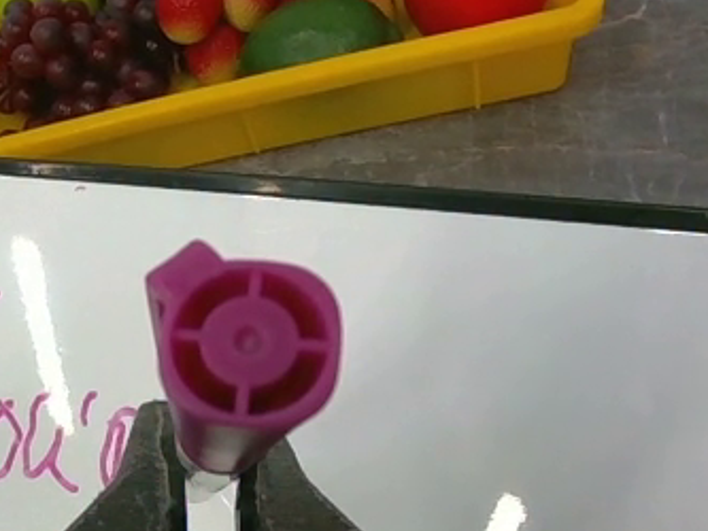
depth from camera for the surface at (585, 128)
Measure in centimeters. 47.1 centimeters
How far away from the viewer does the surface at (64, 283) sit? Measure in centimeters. 24.8 centimeters
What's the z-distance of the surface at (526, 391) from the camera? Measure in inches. 8.4 inches
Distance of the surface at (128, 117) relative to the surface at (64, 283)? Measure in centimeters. 21.2 centimeters
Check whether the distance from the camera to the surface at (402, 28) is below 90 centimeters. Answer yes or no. Yes
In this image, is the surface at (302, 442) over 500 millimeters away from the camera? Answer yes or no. No
